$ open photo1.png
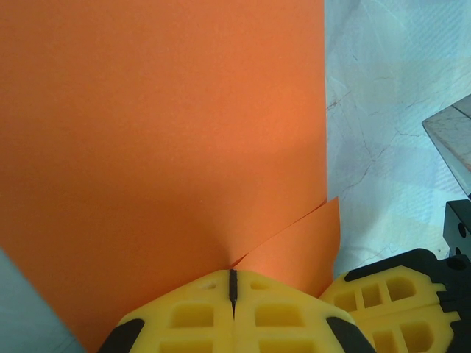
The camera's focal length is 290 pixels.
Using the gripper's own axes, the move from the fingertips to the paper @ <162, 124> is 2 cm left, 5 cm up and 0 cm back.
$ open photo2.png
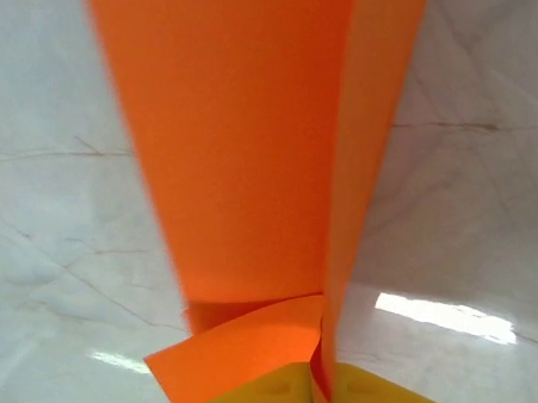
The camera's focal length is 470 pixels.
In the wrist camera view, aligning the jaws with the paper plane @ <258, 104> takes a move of 1 cm left and 5 cm up.
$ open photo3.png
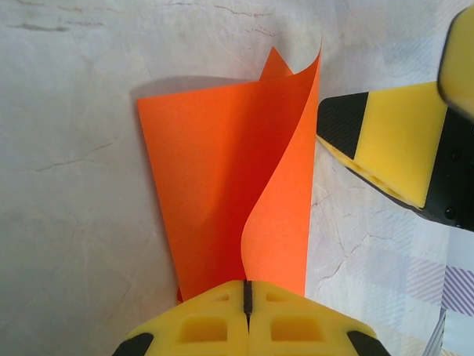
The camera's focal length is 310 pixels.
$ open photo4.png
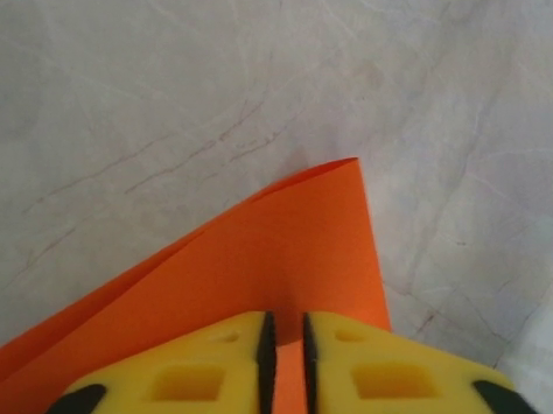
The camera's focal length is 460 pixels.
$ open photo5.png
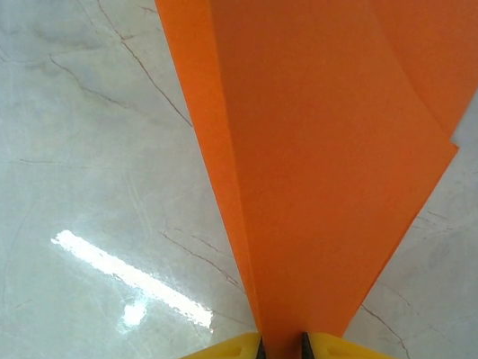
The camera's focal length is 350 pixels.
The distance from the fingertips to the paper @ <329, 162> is 5 cm.
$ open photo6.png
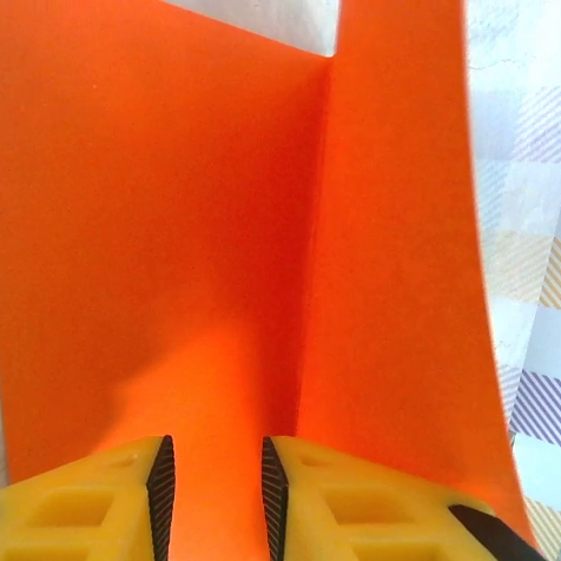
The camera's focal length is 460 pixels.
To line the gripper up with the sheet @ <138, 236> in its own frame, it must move 4 cm up.
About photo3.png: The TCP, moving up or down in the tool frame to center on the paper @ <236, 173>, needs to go 3 cm up.
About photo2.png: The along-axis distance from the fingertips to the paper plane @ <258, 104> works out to 4 cm.
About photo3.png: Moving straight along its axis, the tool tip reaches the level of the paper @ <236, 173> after 2 cm.
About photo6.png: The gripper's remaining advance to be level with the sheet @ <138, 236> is 2 cm.
